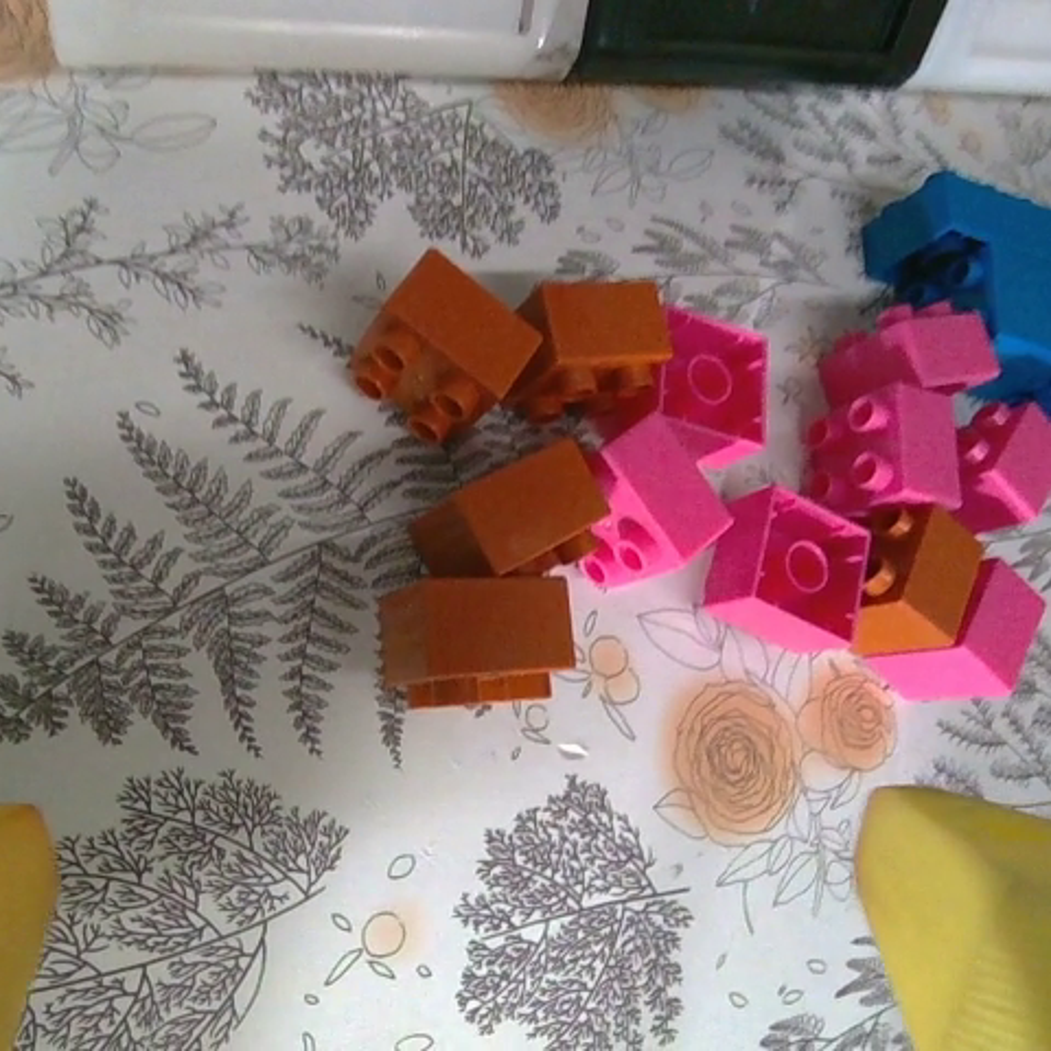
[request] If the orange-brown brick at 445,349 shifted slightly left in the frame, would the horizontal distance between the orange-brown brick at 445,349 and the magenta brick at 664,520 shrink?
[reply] no
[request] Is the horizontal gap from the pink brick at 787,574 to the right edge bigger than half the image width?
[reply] no
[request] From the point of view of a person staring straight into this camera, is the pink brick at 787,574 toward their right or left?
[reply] left
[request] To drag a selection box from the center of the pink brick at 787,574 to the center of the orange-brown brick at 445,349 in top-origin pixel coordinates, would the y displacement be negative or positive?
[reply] negative
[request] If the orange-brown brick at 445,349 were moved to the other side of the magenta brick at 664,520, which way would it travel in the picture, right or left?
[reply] right
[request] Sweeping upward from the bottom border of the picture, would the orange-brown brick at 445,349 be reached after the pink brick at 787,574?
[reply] yes
